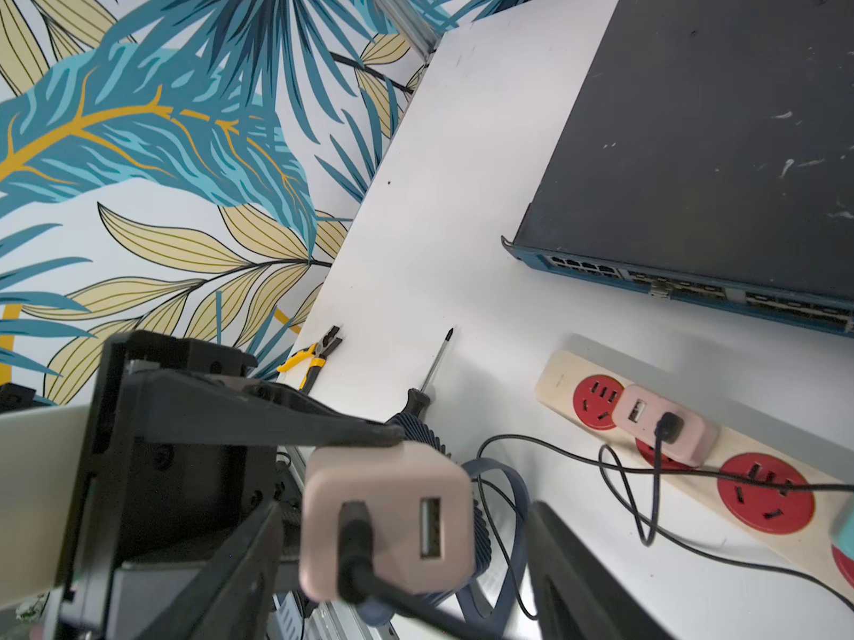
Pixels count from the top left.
<question>Does a band rising from the image's bottom edge touch the dark network switch near (729, 137) before it touches the pink plugged-in adapter near (696, 438)? Format: JSON</question>
<answer>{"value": "no"}</answer>
<question>To centre the pink plugged-in adapter near (696, 438) in the next shot, should the wrist yaw left or right? Format: JSON</question>
<answer>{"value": "right"}</answer>
